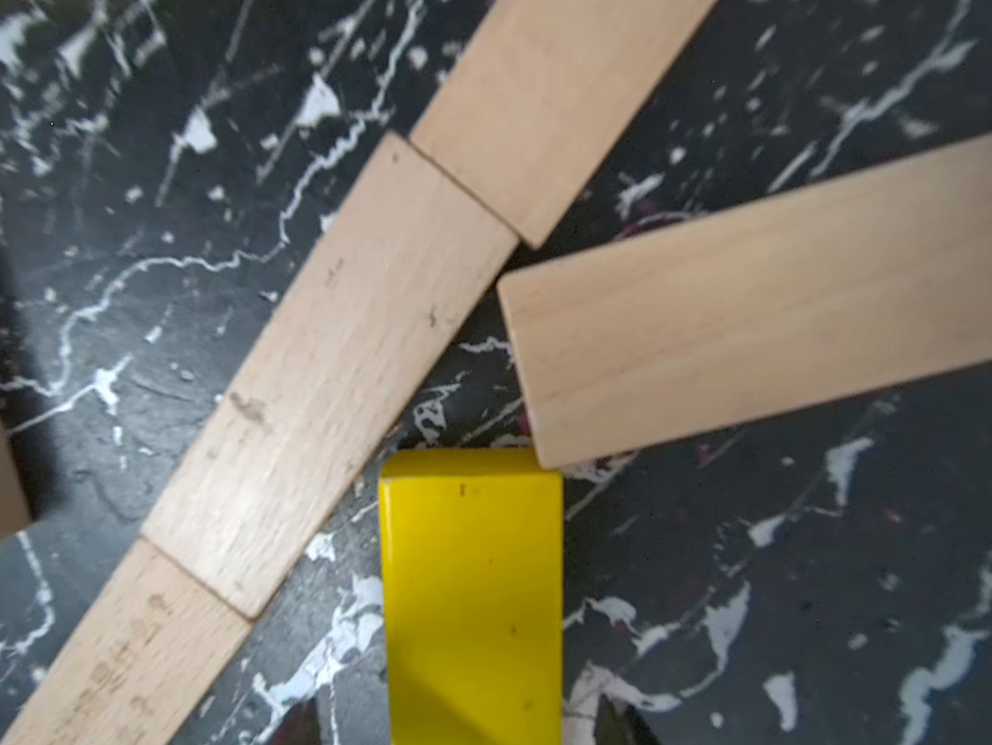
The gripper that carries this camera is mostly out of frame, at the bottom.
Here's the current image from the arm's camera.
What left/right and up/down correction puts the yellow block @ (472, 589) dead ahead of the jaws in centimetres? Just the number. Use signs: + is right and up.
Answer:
[0.1, 2.0]
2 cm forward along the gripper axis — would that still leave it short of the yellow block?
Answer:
nope
